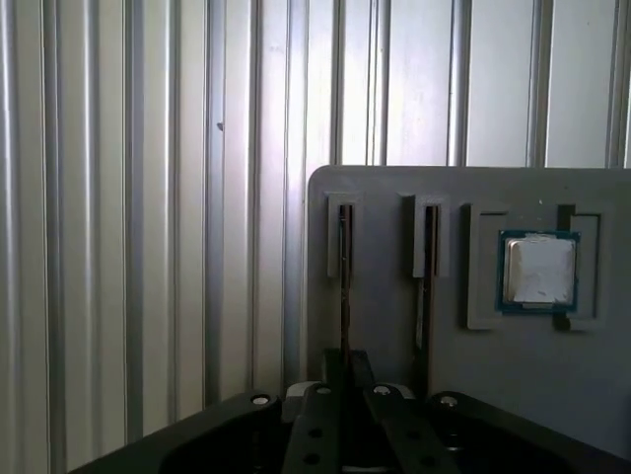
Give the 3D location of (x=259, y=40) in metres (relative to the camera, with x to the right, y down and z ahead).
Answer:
(-0.027, -0.097, 0.188)

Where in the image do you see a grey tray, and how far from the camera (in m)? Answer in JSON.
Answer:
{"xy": [394, 326], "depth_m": 0.186}

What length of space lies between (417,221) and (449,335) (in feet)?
0.200

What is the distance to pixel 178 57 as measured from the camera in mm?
188

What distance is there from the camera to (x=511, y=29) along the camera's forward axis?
0.613ft

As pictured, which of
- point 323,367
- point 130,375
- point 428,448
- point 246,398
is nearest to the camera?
point 428,448

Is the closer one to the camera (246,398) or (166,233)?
(246,398)

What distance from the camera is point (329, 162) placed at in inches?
7.49

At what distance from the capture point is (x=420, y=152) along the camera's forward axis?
7.47 inches

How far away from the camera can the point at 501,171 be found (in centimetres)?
18.3

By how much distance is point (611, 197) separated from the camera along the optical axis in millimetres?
182

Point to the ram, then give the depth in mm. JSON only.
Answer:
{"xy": [345, 266], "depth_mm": 174}

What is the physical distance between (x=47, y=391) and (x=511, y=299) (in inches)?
9.16

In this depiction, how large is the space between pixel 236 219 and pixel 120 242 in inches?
2.33

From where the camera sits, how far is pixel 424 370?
181mm

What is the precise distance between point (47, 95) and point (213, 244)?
0.359ft

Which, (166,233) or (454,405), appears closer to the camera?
(454,405)

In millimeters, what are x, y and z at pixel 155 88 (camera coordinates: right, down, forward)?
(-79, -75, 189)

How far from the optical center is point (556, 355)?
187mm
